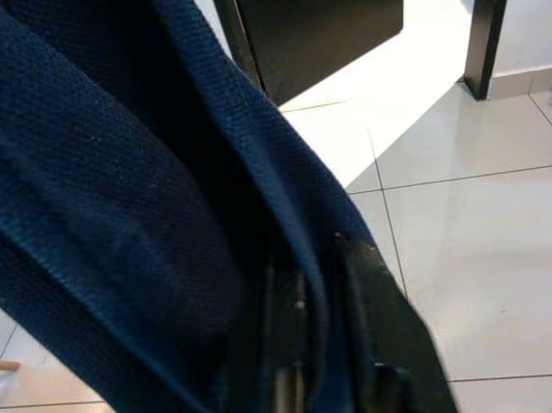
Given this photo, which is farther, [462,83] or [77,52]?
[462,83]

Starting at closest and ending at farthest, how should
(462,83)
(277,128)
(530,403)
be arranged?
(277,128) < (530,403) < (462,83)

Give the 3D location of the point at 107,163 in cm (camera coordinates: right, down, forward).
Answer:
(-3.0, -0.8, 7.0)

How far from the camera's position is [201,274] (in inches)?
3.42

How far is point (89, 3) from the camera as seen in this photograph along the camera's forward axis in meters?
0.075

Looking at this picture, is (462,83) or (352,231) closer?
(352,231)

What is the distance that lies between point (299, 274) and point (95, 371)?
0.044 m

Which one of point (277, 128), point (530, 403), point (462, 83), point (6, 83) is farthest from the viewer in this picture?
point (462, 83)

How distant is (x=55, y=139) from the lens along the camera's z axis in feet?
0.210

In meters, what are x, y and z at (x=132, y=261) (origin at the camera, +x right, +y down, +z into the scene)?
(-0.027, 0.010, 0.075)

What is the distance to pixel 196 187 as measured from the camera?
0.087 m

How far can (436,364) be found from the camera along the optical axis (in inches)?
2.61

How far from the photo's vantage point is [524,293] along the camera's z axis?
0.857 meters

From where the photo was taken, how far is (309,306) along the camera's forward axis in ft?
0.260

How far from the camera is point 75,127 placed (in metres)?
0.066

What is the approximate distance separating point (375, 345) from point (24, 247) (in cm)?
5.9

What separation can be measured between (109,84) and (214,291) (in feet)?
0.164

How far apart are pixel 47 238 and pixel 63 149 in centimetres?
1.5

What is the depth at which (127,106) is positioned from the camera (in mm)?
83

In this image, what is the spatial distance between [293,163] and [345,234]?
0.023 metres

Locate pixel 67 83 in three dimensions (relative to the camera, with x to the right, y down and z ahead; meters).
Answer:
(-0.035, -0.021, 0.066)

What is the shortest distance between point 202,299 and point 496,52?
130.9cm

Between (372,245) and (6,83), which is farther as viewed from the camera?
(372,245)
